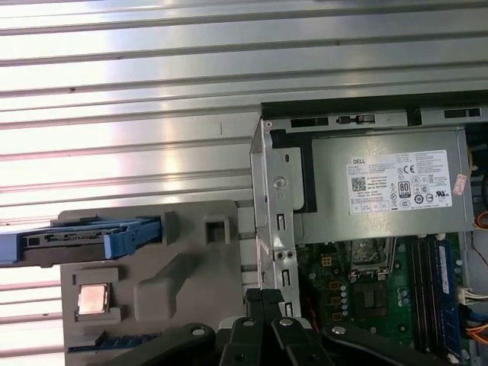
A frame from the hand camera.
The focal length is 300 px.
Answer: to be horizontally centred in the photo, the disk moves right.
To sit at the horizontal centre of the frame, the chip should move right.
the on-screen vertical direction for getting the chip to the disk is up
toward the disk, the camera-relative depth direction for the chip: closer
